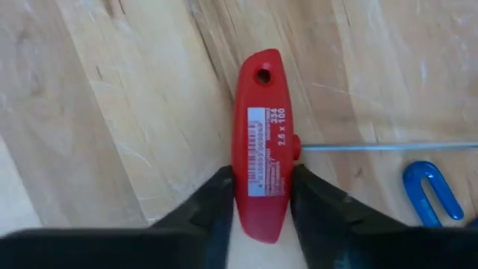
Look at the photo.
(1) Which of the image's two halves, right or left, should you print if you want the blue-handled key at (422, 169) out of the print?
Solution: left
(2) With x set to the blue-handled key at (422, 169)'s center column, would img[:, :x] contain the red T-handled key at (266, 143)'s center?
Solution: yes
